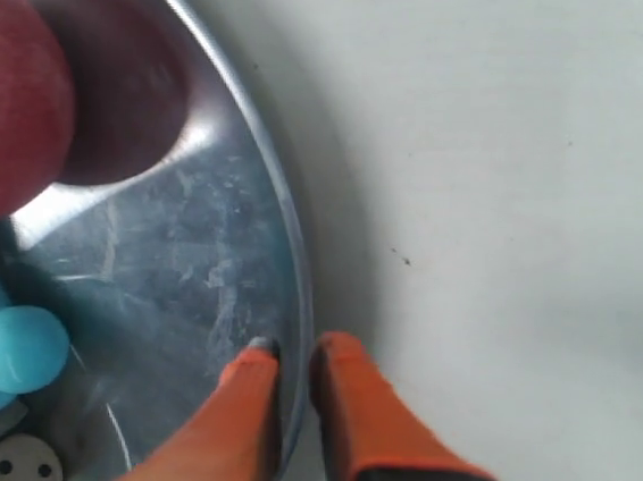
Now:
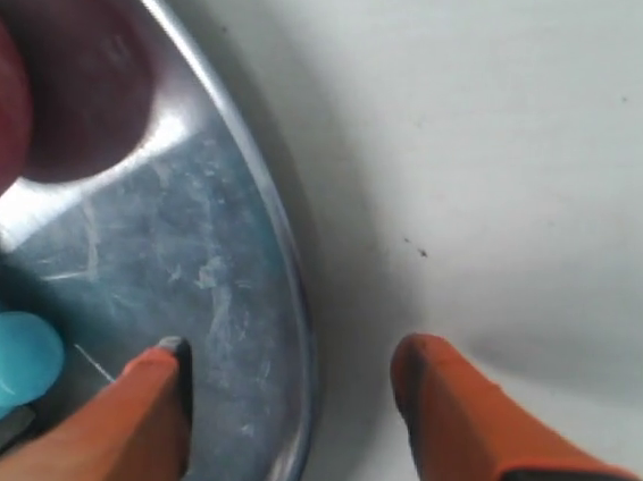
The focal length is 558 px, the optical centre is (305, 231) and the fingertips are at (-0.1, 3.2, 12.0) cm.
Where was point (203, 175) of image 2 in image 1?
[223, 186]
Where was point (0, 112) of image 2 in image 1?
[55, 121]
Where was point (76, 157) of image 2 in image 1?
[108, 164]
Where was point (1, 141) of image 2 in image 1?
[50, 148]
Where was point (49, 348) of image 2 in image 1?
[58, 341]
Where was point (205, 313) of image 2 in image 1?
[210, 311]
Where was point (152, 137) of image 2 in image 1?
[180, 150]
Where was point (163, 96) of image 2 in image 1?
[195, 114]
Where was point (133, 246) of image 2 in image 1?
[150, 248]
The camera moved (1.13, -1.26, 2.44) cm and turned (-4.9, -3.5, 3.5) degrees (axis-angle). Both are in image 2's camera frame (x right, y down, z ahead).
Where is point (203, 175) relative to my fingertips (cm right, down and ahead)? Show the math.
In image 1: (223, 186)
Lens distortion: small
With the camera's turn undone = (223, 186) rotated by (4.9, 3.5, -3.5) degrees = (253, 142)
Shift in x = 253 - 203 = 50 px
Pixels from centre = 253 - 305 = -52 px
Depth = (focal length * move right - pixels from centre * move ahead) / shift = (558 * 1.13 - (-52) * 2.44) / 50 = (630.54 - (-126.88)) / 50 = 757.42 / 50 = 15.1 cm
Right of the camera = (x - centre x) * depth / focal length = (203 - 305) * 15.1 / 558 = -2.8 cm
Down from the camera = (y - centre y) * depth / focal length = (175 - 231) * 15.1 / 558 = -1.5 cm
From the fingertips = (right, down, depth) - fingertips = (-2.8, -1.5, 15.1) - (-0.1, 3.2, 12.0) = (-2.7, -4.7, 3.1) cm
Would the fingertips close on that exact spot? no
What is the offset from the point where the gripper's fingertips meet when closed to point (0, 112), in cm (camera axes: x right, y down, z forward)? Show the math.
In image 1: (55, 121)
Lens distortion: small
With the camera's turn undone = (55, 121) rotated by (4.9, 3.5, -3.5) degrees = (83, 88)
Shift in x = 83 - 0 = 83 px
Pixels from centre = 83 - 305 = -222 px
Depth = (focal length * move right - pixels from centre * move ahead) / shift = (558 * 1.13 - (-222) * 2.44) / 83 = (630.54 - (-541.68)) / 83 = 1172.22 / 83 = 14.1 cm
Right of the camera = (x - centre x) * depth / focal length = (0 - 305) * 14.1 / 558 = -7.7 cm
Down from the camera = (y - centre y) * depth / focal length = (112 - 231) * 14.1 / 558 = -3.0 cm
From the fingertips = (right, down, depth) - fingertips = (-7.7, -3.0, 14.1) - (-0.1, 3.2, 12.0) = (-7.6, -6.2, 2.1) cm
Would the fingertips close on that exact spot? no
